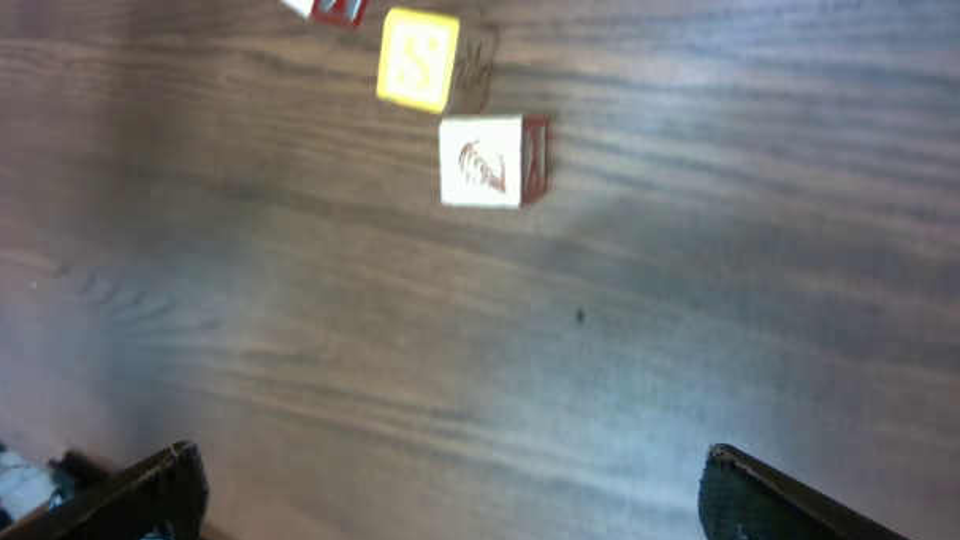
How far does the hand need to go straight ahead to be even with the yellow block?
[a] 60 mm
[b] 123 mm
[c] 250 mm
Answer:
b
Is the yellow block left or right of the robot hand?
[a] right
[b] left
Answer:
b
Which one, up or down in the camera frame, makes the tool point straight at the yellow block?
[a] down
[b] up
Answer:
b
